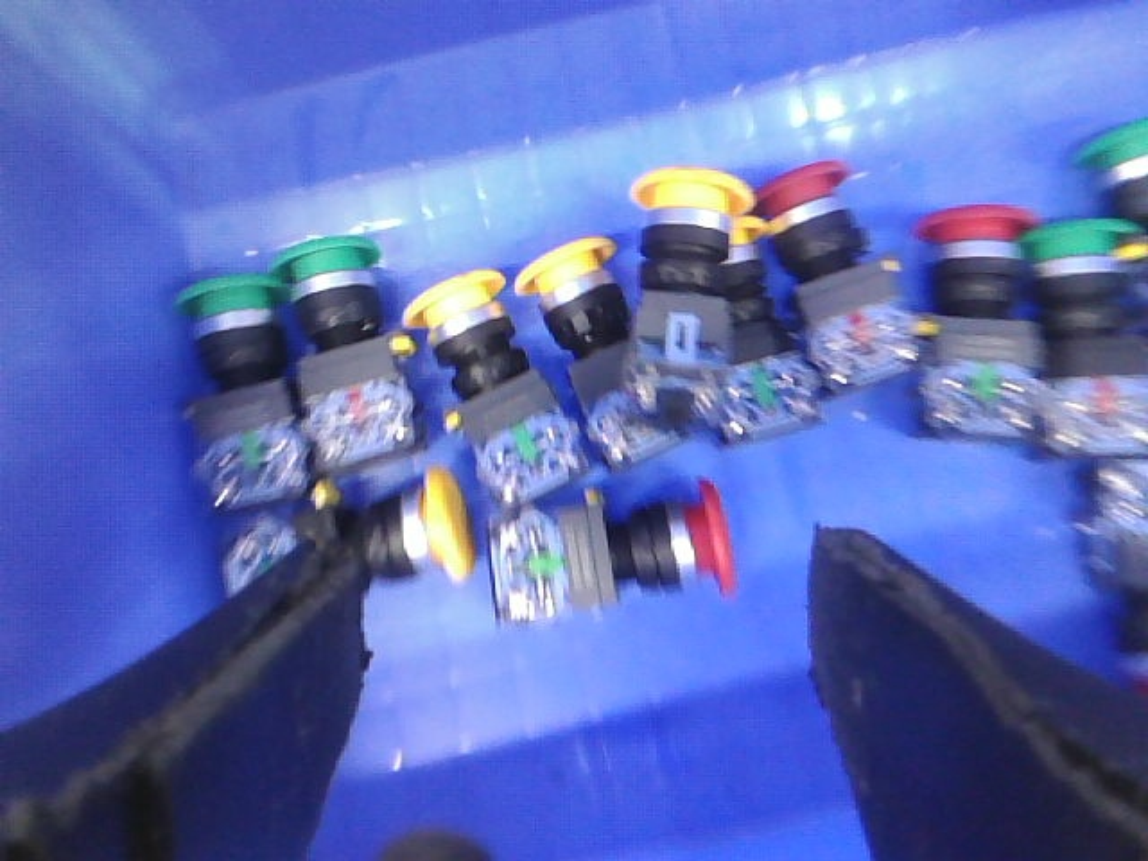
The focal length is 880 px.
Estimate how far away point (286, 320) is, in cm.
30.6
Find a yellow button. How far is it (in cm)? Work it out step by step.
Pixel: (469, 291)
Opposite edges: (404, 320), (503, 274)
Size in the image = sqrt((503 - 404)^2 + (320 - 274)^2) = 109 px
True size: about 3.6 cm
Distance from the camera = focal length * true size / size in the image = 880 * 3.6 / 109 = 29.1 cm
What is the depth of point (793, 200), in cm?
29.4
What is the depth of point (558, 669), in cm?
30.1
